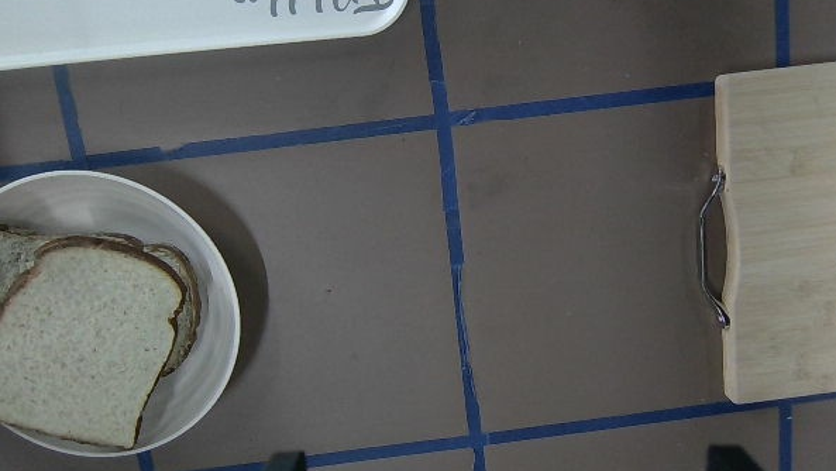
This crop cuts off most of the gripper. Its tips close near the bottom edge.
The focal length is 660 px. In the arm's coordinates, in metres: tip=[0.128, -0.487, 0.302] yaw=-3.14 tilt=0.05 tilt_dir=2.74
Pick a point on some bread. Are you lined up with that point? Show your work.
Bread: at (89, 317)
Where the gripper would land: (451, 252)
Offset right in the image ≈ -0.232 m
Offset up in the image ≈ -0.029 m
Image right, in the arm's axes = (cos(yaw), sin(yaw)) = (cos(-3.14), sin(-3.14)) = (-1.000, -0.002)
Image up, in the arm's axes = (-sin(yaw), cos(yaw)) = (0.002, -1.000)
Move = offset right × image right + offset up × image up = -0.232 × (-1.000, -0.002) + (-0.029) × (0.002, -1.000) = (0.232, 0.029) m
Goal = tip + move = (0.128, -0.487) + (0.232, 0.029) = (0.360, -0.458) m
Length of the move = √(0.232² + 0.029²) = 0.234 m
Lined up (within 0.02 m)? 0.234 ≥ 0.02, so no
